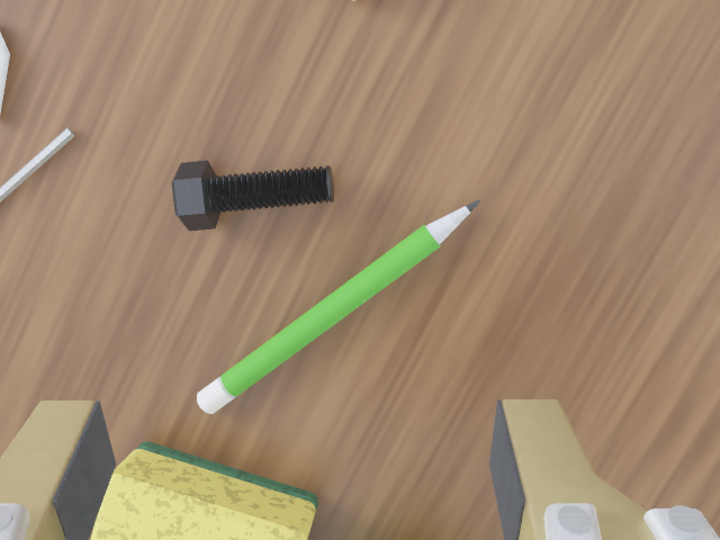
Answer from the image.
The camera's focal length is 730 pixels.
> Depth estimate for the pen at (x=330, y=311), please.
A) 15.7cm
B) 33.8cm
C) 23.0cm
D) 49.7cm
C
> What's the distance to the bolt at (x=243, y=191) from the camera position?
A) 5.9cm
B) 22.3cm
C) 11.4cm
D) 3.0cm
B
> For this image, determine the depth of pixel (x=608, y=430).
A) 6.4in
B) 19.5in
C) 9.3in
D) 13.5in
C
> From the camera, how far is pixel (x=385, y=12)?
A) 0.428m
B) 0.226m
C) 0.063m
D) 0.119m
B
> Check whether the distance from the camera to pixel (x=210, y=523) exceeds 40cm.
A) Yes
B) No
B
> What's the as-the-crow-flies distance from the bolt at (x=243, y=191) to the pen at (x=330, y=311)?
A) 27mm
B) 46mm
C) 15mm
B
